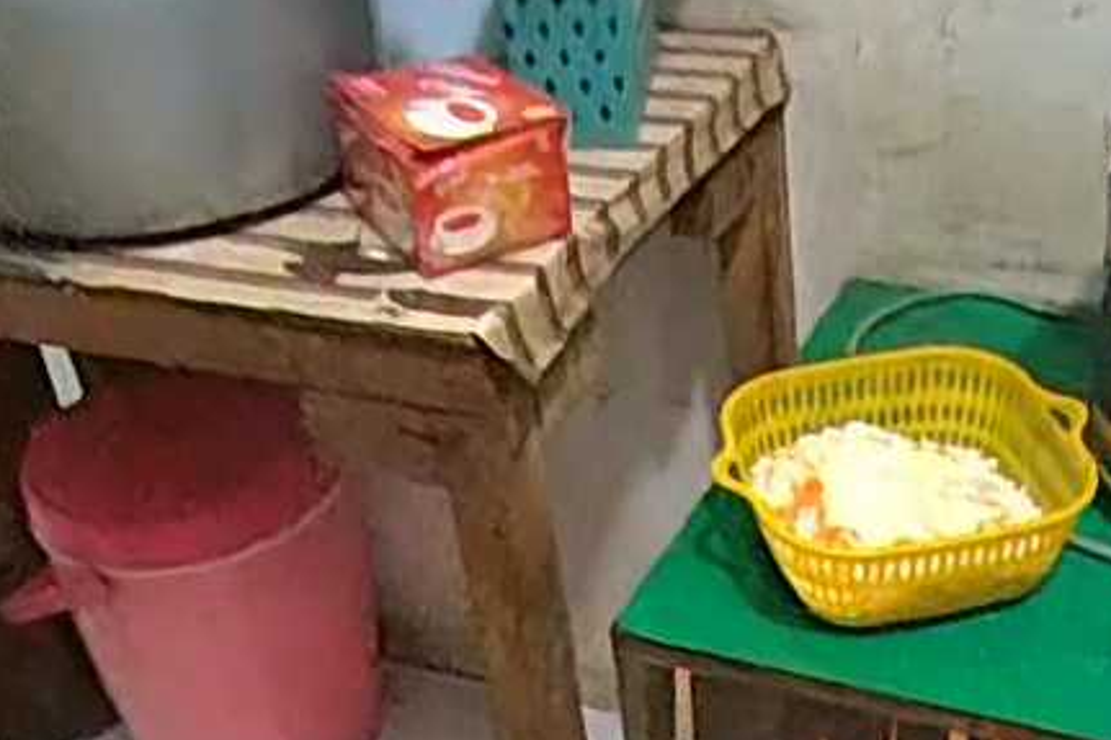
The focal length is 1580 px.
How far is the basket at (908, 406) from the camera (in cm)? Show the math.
Edges: (710, 475), (1097, 475)
True size ≈ 22.2 cm
Apparent size = 1097 − 710 = 387 px
Depth = focal length × true size ÷ apparent size = 1580 × 22.2 ÷ 387 = 90.6 cm
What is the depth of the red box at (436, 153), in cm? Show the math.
Edges: (341, 167), (568, 167)
True size ≈ 12.2 cm
Apparent size = 568 − 341 = 227 px
Depth = focal length × true size ÷ apparent size = 1580 × 12.2 ÷ 227 = 84.9 cm
